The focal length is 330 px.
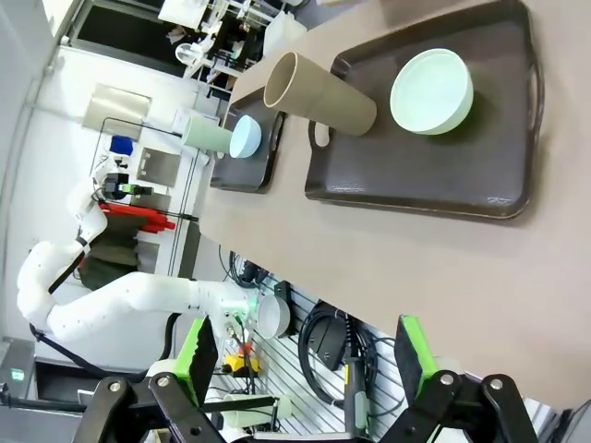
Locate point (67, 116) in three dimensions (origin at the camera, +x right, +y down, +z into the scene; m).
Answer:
(-2.986, -1.442, 3.489)

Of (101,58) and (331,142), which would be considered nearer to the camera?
(331,142)

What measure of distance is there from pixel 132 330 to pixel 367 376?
4.621 m

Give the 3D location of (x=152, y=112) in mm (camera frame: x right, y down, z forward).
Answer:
(-1956, -1565, 4090)

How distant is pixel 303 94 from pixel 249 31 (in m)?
3.058

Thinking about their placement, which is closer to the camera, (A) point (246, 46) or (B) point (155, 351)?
(A) point (246, 46)

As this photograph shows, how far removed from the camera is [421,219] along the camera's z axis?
40.5 cm

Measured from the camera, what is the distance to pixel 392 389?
0.551 metres

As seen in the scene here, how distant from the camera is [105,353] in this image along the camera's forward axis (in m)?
4.106

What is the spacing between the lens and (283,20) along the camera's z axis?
251.2 centimetres

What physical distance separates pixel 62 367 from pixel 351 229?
17.140 ft

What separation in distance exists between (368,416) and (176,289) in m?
0.652

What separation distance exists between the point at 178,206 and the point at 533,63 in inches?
183.84

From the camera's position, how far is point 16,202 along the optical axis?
3.268 meters

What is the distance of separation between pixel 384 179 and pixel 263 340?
66.7 centimetres

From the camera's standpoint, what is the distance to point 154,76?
4.008 metres

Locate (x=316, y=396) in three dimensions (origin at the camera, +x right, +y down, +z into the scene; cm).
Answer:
(4.6, 39.7, 71.8)

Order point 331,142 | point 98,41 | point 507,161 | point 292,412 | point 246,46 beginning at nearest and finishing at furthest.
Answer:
point 507,161
point 331,142
point 292,412
point 246,46
point 98,41

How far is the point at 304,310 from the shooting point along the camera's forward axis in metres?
0.818

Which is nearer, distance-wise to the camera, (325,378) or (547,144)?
(547,144)

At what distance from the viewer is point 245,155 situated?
0.829 m

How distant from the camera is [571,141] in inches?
9.86

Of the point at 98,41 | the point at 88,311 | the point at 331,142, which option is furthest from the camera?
the point at 98,41
